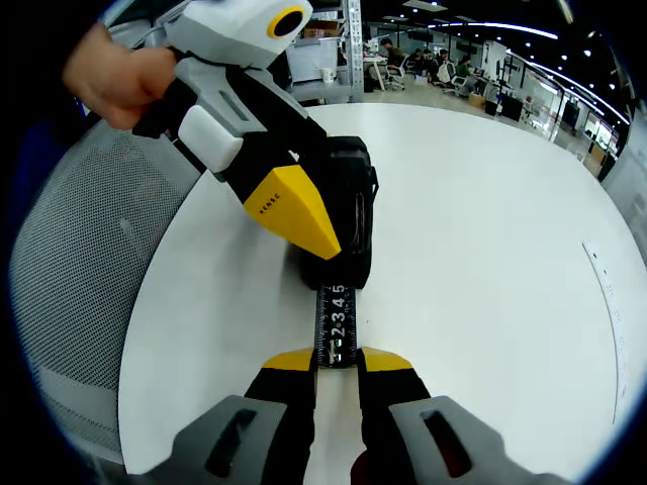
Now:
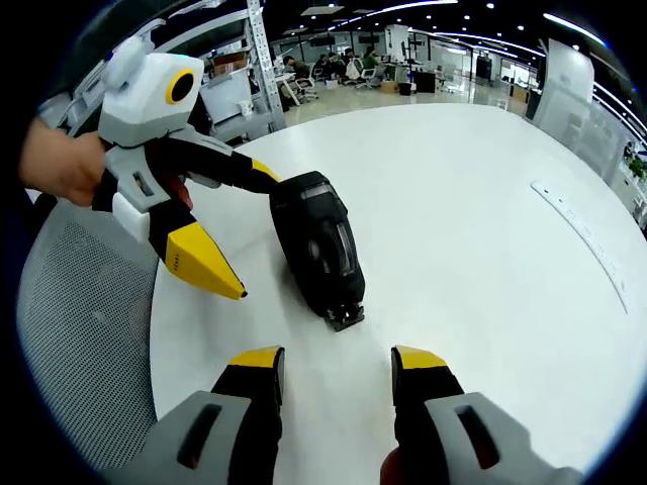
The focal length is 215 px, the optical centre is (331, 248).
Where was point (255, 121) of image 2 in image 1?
[334, 90]
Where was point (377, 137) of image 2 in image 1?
[445, 138]
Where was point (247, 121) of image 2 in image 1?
[326, 88]
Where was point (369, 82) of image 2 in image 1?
[458, 90]
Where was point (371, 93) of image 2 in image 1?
[457, 101]
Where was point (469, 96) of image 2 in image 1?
[550, 137]
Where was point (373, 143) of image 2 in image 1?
[439, 142]
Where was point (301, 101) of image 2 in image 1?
[387, 87]
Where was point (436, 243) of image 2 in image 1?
[465, 260]
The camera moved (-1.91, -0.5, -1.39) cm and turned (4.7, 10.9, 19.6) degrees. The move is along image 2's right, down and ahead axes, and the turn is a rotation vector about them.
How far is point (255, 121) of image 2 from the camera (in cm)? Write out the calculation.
In image 1: (334, 90)
Lens distortion: too large to triangulate
Depth by eye ≈ 79.0 cm
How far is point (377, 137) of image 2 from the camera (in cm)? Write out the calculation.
In image 1: (445, 138)
Lens distortion: too large to triangulate
Depth by eye ≈ 35.1 cm
